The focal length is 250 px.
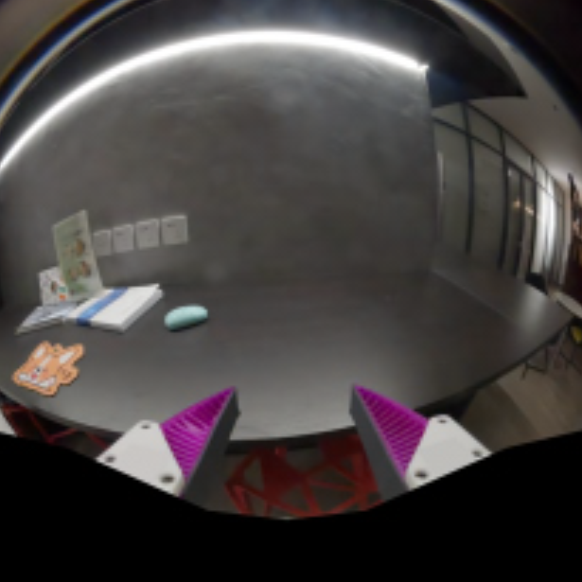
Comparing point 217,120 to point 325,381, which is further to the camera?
point 217,120

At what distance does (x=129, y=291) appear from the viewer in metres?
0.68

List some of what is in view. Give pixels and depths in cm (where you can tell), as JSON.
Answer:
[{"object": "dark table", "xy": [339, 361], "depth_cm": 42.1}, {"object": "standing card", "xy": [75, 251]}, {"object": "pale blue-green mouse", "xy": [188, 319], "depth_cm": 53.6}, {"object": "open book", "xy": [92, 308], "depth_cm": 58.0}]

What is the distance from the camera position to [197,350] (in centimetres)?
45.7

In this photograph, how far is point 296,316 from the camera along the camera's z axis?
0.59 meters

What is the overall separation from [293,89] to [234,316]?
0.74 metres

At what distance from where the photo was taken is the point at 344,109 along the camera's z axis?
25.96 inches

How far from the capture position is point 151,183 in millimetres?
661

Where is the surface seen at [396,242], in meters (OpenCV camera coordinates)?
(0.394, -0.182, 0.862)

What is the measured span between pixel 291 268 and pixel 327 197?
0.27 meters

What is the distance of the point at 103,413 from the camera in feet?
0.89

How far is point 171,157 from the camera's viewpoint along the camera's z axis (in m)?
0.64

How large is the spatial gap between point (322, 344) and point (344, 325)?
9.5 centimetres

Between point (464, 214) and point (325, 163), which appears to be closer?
point (325, 163)

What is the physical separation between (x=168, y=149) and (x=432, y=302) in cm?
93.7

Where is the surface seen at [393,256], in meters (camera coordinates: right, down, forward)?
(0.387, -0.130, 0.881)

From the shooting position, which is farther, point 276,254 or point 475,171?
point 475,171

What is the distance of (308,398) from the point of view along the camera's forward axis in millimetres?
341
